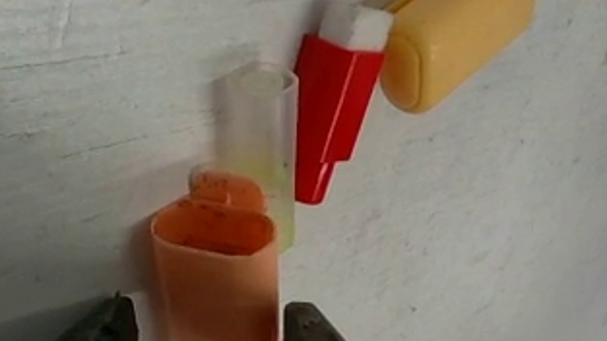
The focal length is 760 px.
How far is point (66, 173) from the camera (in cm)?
12.6
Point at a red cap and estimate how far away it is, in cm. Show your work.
Position in the image: (336, 74)
Edge pixels: (294, 196), (343, 49)
Size in pixels = √((343 − 294)² + (196 − 49)²) = 155 px
Physical size ≈ 3.2 cm
Depth = focal length × physical size / size in pixels = 760 × 3.2 / 155 = 15.7 cm
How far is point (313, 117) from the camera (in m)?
0.152
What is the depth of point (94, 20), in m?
0.116
